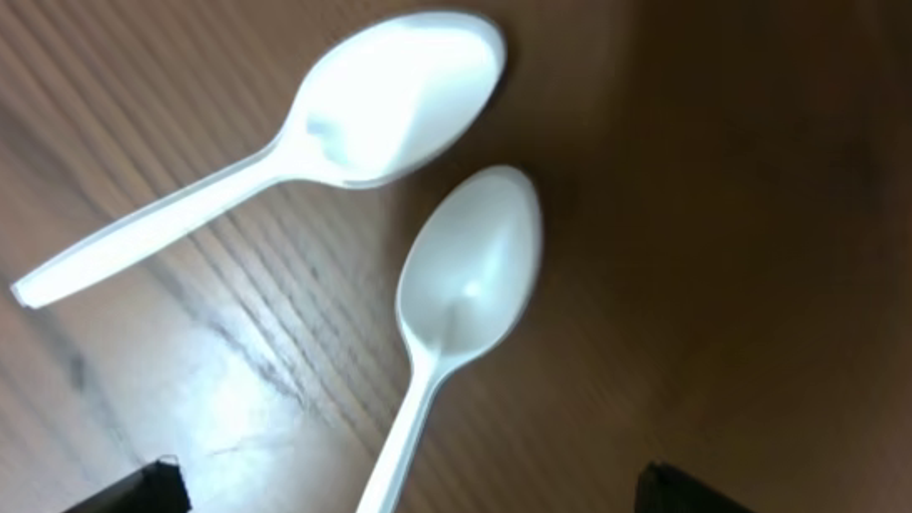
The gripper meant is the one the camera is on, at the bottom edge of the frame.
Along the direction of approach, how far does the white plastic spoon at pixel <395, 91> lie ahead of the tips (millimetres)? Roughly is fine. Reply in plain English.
Depth-wise, along the approach, the white plastic spoon at pixel <395, 91> lies in front of the fingers by 88 mm.
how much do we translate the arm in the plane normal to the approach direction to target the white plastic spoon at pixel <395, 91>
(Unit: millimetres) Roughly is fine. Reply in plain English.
You point straight at the white plastic spoon at pixel <395, 91> after moving 2 mm to the left and 59 mm up.
